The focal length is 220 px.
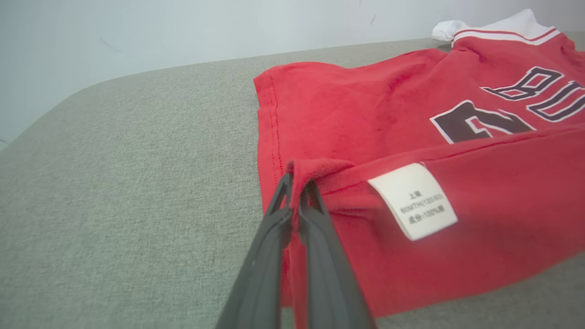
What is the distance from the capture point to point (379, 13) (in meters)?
0.483

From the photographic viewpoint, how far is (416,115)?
0.608 feet

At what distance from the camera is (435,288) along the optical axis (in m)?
0.111

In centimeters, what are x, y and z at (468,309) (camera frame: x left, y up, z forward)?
(-8.6, -6.6, 10.4)

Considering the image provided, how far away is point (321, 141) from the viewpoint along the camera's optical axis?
0.167 metres

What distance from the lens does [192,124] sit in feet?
0.670

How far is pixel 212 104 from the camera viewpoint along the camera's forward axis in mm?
225

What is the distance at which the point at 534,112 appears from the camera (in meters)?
0.176

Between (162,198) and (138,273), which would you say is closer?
(138,273)

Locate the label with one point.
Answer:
(413, 201)

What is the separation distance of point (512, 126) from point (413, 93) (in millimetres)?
79

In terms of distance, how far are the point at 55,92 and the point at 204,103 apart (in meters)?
0.555

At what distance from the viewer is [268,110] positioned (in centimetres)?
20.1

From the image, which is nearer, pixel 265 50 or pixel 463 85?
pixel 463 85

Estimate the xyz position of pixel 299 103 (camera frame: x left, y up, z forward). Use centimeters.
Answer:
(-0.5, 6.4, 19.7)

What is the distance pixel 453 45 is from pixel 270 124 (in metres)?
0.247

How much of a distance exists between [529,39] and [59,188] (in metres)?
0.500

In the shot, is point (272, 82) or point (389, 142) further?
point (272, 82)
